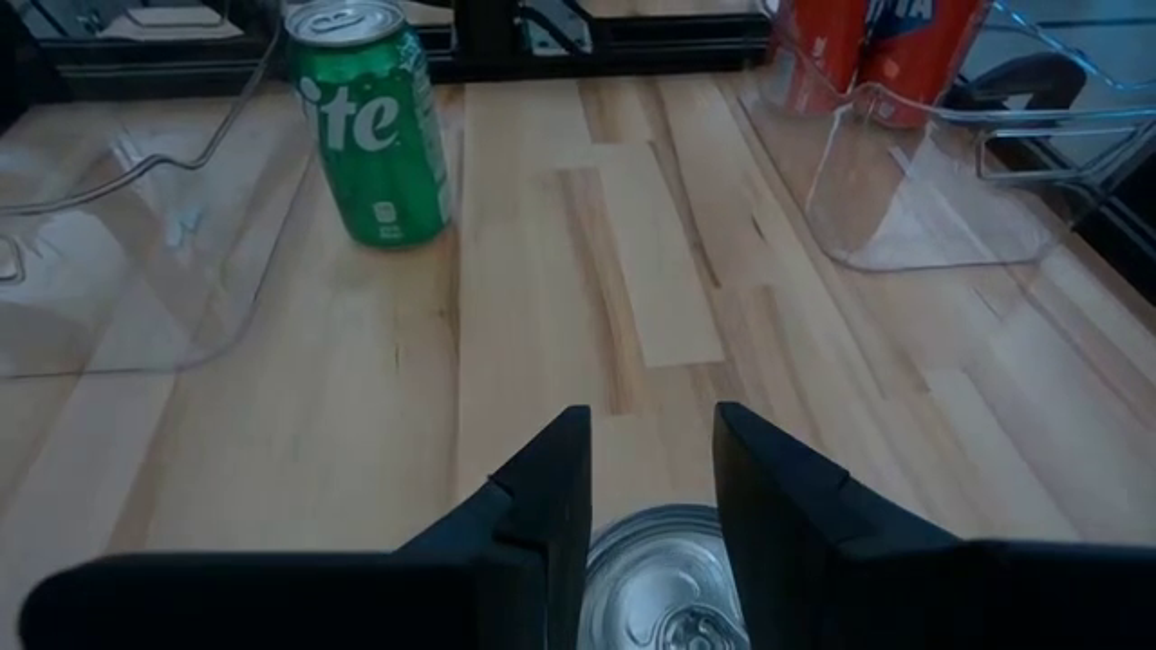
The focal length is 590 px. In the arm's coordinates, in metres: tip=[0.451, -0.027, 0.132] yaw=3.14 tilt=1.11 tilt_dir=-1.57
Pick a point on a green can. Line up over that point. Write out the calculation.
Green can: at (354, 46)
Going straight down, the gripper lands at: (612, 639)
Gap right in the image ≈ -0.113 m
Gap up in the image ≈ 0.211 m
Image right, in the arm's axes = (cos(yaw), sin(yaw)) = (cos(3.14), sin(3.14)) = (-1.000, 0.002)
Image up, in the arm's axes = (-sin(yaw), cos(yaw)) = (-0.002, -1.000)
Move = gap right × image right + gap up × image up = -0.113 × (-1.000, 0.002) + 0.211 × (-0.002, -1.000) = (0.113, -0.211) m
Goal = tip + move = (0.451, -0.027) + (0.113, -0.211) = (0.564, -0.238) m
Distance to move = √(0.113² + (-0.211)²) = 0.239 m
Lined up before moving (within 0.02 m)? 0.239 ≥ 0.02, so no
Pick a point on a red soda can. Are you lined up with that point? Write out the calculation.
Red soda can: at (820, 26)
Going straight down, the gripper lands at: (612, 639)
Gap right in the image ≈ 0.154 m
Gap up in the image ≈ 0.366 m
Image right, in the arm's axes = (cos(yaw), sin(yaw)) = (cos(3.14), sin(3.14)) = (-1.000, 0.002)
Image up, in the arm's axes = (-sin(yaw), cos(yaw)) = (-0.002, -1.000)
Move = gap right × image right + gap up × image up = 0.154 × (-1.000, 0.002) + 0.366 × (-0.002, -1.000) = (-0.155, -0.366) m
Goal = tip + move = (0.451, -0.027) + (-0.155, -0.366) = (0.296, -0.393) m
Distance to move = √((-0.155)² + (-0.366)²) = 0.397 m
Lined up (within 0.02 m)? 0.397 ≥ 0.02, so no
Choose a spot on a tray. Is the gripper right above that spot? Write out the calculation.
Tray: at (961, 192)
Going straight down, the gripper lands at: (612, 639)
Gap right in the image ≈ 0.246 m
Gap up in the image ≈ 0.273 m
Image right, in the arm's axes = (cos(yaw), sin(yaw)) = (cos(3.14), sin(3.14)) = (-1.000, 0.002)
Image up, in the arm's axes = (-sin(yaw), cos(yaw)) = (-0.002, -1.000)
Move = gap right × image right + gap up × image up = 0.246 × (-1.000, 0.002) + 0.273 × (-0.002, -1.000) = (-0.247, -0.273) m
Goal = tip + move = (0.451, -0.027) + (-0.247, -0.273) = (0.204, -0.300) m
Distance to move = √((-0.247)² + (-0.273)²) = 0.368 m
Lined up (within 0.02 m)? 0.368 ≥ 0.02, so no
